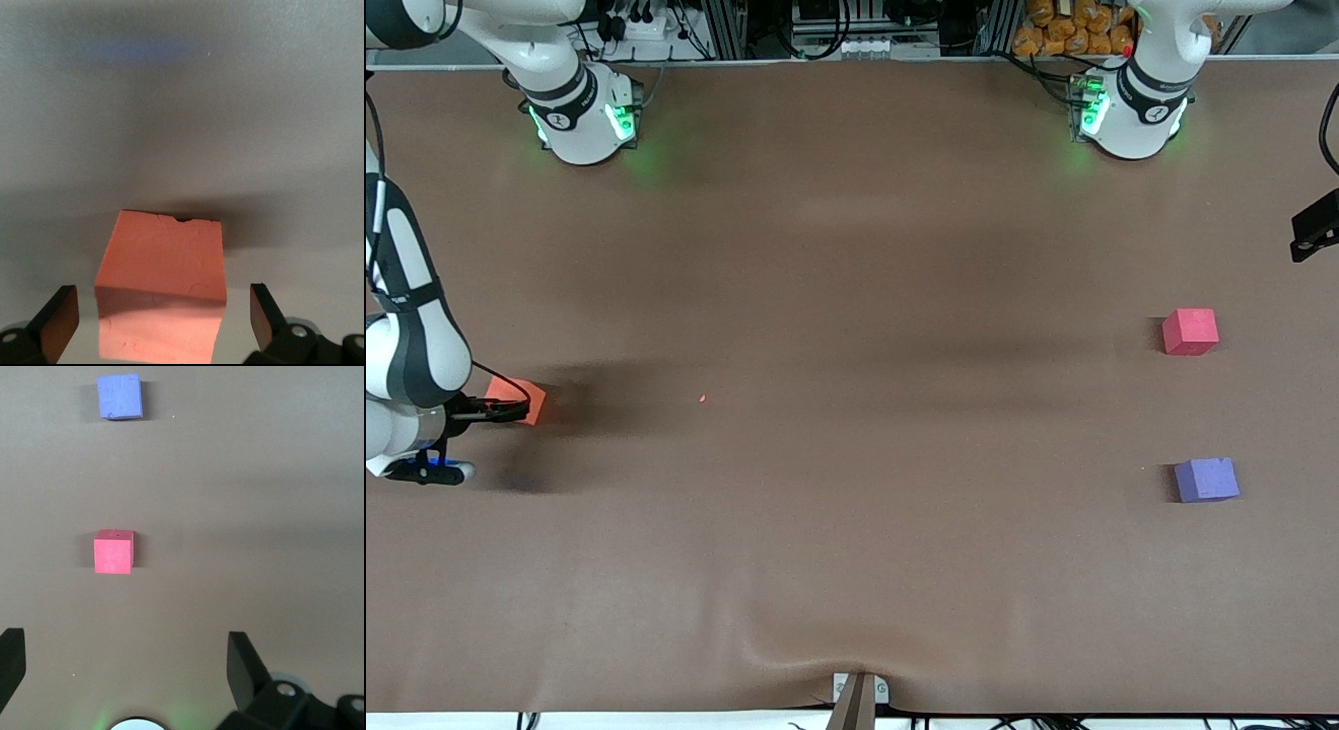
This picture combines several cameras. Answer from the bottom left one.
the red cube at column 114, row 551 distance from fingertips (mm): 402
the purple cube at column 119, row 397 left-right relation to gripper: left
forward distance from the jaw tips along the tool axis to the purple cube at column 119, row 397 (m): 0.36
